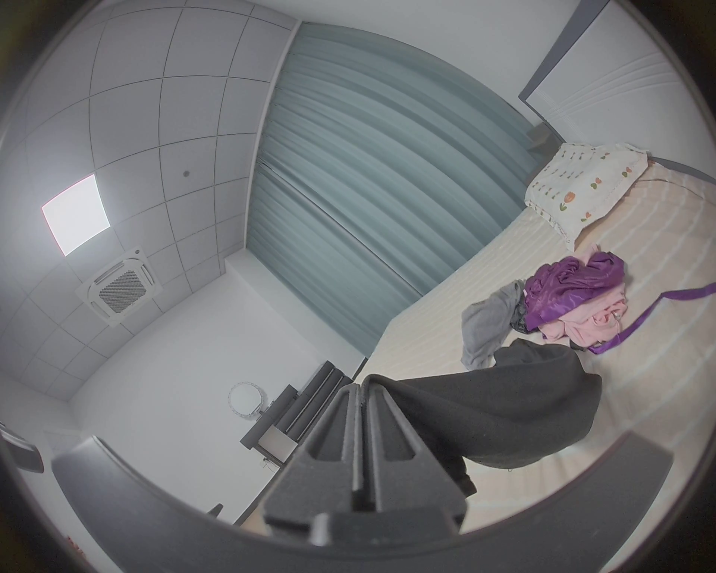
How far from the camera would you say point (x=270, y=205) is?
~2.30 m.
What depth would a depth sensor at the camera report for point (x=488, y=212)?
~1.24 m.
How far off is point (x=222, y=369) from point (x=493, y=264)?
~3.33 m.
